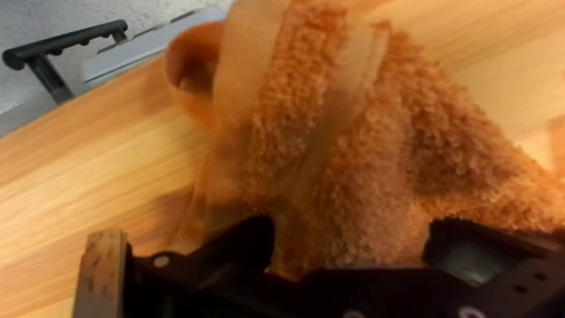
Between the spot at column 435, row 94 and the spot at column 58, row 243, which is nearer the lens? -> spot at column 435, row 94
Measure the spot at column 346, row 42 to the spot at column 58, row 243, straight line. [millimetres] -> 139
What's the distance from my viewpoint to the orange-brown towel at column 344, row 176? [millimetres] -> 106
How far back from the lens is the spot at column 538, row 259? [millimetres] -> 86
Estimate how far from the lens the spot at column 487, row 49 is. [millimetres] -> 99
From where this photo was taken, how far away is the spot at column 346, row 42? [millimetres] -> 96
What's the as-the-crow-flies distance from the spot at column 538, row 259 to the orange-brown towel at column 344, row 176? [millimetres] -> 56
